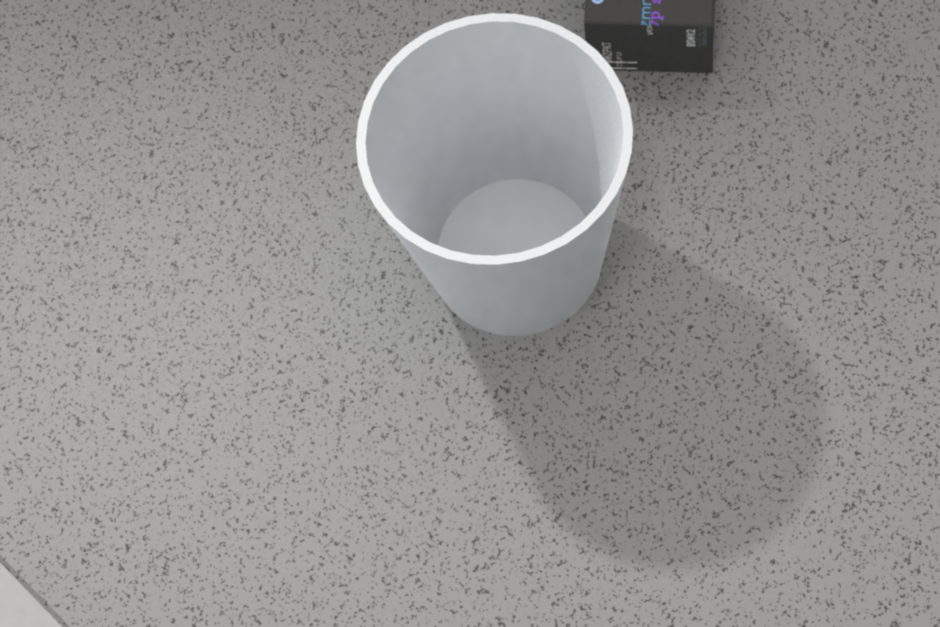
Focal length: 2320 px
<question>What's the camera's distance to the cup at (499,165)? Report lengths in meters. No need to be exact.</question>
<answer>0.85 m</answer>
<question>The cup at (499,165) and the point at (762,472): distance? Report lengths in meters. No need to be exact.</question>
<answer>0.15 m</answer>
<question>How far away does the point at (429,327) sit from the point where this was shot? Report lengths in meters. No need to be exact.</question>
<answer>0.85 m</answer>
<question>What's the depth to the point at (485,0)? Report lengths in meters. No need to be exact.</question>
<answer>0.89 m</answer>
